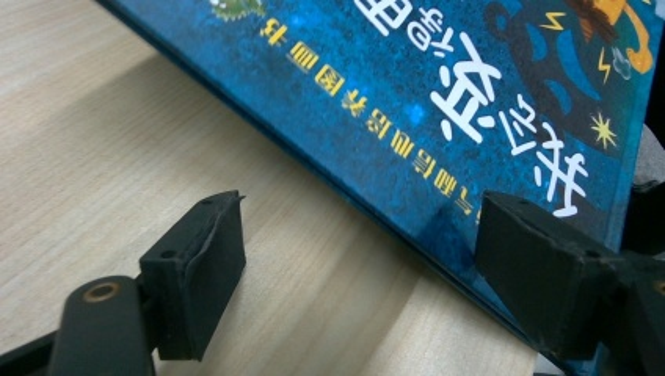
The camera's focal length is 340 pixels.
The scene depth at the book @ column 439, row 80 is 10.2 centimeters.
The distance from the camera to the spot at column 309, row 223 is 12.0 centimeters.
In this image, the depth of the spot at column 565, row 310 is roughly 6.4 centimeters.
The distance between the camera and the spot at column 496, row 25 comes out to 13.5 centimeters.
